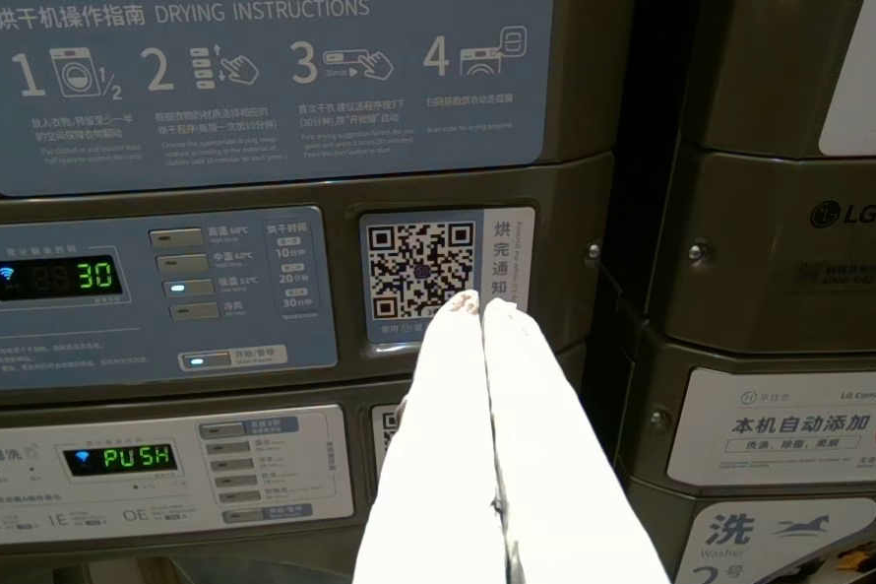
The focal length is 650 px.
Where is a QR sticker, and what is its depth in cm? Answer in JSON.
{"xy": [418, 252], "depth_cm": 37.6}
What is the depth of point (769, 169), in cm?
36.8
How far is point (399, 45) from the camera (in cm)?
31.3
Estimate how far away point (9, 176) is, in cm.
32.6
